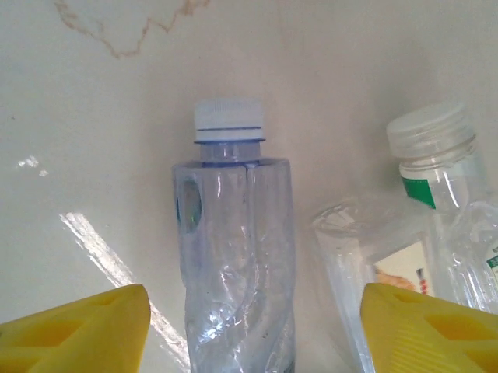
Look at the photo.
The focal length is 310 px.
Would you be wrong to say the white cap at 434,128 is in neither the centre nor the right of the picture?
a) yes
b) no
a
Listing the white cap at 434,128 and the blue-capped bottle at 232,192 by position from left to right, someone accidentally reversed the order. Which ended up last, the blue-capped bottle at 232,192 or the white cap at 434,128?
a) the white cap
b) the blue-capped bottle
b
